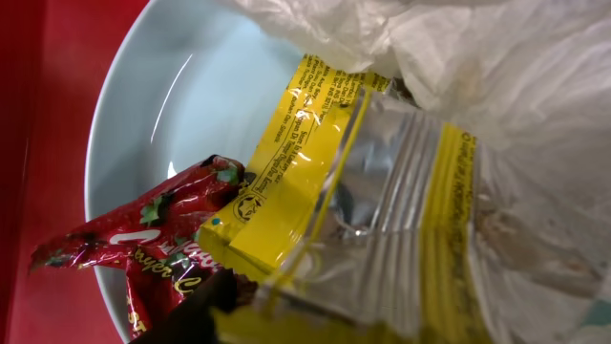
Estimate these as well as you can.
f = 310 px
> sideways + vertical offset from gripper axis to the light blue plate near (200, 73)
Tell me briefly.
Shift 0.037m left and 0.056m up.
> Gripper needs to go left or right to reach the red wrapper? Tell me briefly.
Left, I think.
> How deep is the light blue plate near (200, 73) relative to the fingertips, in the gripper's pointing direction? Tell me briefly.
About 0.044m along the axis.
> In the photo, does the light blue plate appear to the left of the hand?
yes
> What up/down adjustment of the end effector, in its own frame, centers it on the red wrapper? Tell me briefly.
Moving 0.019m up aligns it.
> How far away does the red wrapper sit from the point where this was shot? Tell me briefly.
Somewhere near 0.083m.
